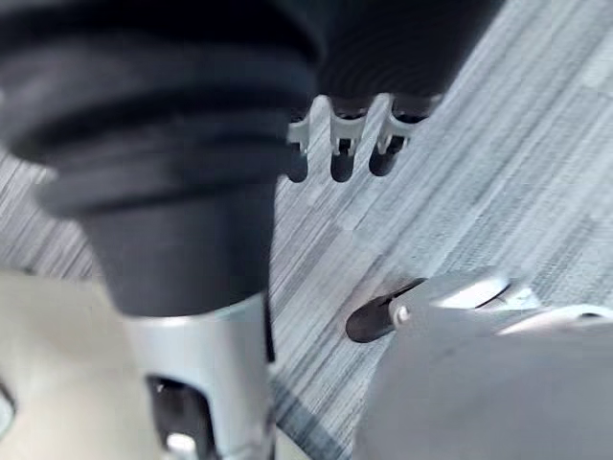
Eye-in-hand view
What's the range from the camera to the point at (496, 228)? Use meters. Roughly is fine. That's 0.51 m.
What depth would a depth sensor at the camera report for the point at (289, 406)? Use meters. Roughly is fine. It's about 0.56 m away.
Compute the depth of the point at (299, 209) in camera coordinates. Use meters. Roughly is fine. Roughly 0.63 m from the viewpoint.
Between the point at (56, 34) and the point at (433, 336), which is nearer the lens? Pretty sure it's the point at (56, 34).
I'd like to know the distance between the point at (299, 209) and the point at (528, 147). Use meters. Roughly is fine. Straight line: 0.44 m.
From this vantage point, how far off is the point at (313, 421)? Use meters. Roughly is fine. 0.54 m.
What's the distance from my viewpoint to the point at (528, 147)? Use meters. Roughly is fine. Depth: 0.51 m.
